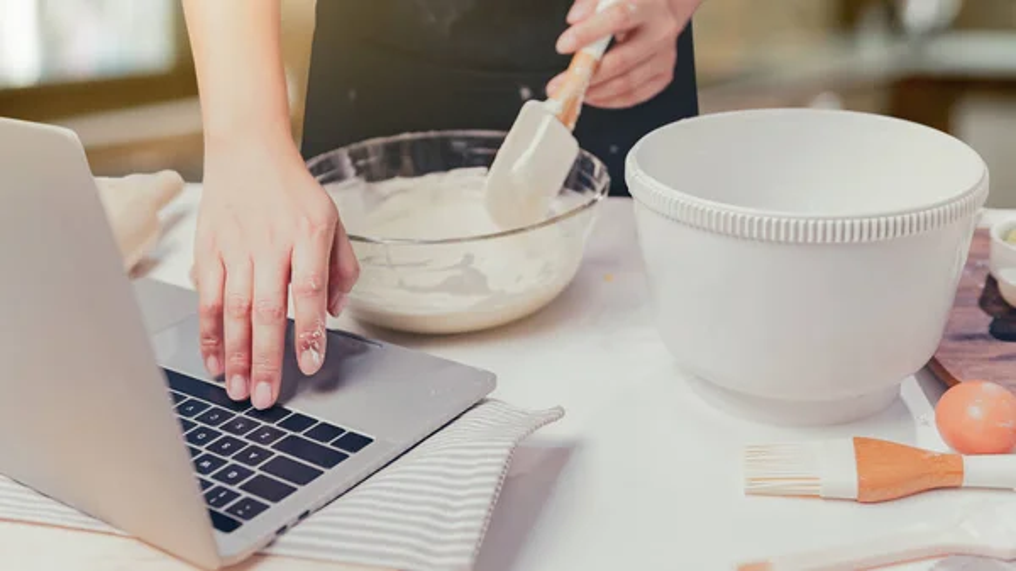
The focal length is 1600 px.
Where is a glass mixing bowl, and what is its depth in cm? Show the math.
Pixel: (464, 256)
Opposite edges: (339, 212), (579, 256)
Size in pixels = sqrt((579 - 339)^2 + (256 - 212)^2) = 244 px
Real size: about 17.5 cm
Depth = focal length * real size / size in pixels = 1600 * 17.5 / 244 = 114.8 cm
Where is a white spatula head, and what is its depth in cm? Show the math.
Pixel: (530, 166)
Opposite edges: (505, 227), (552, 107)
Size in pixels = sqrt((552 - 505)^2 + (227 - 107)^2) = 129 px
Real size: about 9.7 cm
Depth = focal length * real size / size in pixels = 1600 * 9.7 / 129 = 120.3 cm
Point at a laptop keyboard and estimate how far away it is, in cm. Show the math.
Pixel: (253, 449)
Opposite edges: (183, 432), (341, 463)
Size in pixels = sqrt((341 - 183)^2 + (463 - 432)^2) = 161 px
Real size: about 9.6 cm
Depth = focal length * real size / size in pixels = 1600 * 9.6 / 161 = 95.4 cm
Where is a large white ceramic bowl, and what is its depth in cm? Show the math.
Pixel: (803, 255)
Opposite edges: (644, 258), (969, 244)
Size in pixels = sqrt((969 - 644)^2 + (258 - 244)^2) = 325 px
Real size: about 20.1 cm
Depth = focal length * real size / size in pixels = 1600 * 20.1 / 325 = 99.0 cm
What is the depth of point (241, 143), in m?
1.111
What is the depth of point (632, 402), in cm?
106.8
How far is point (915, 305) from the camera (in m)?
0.971
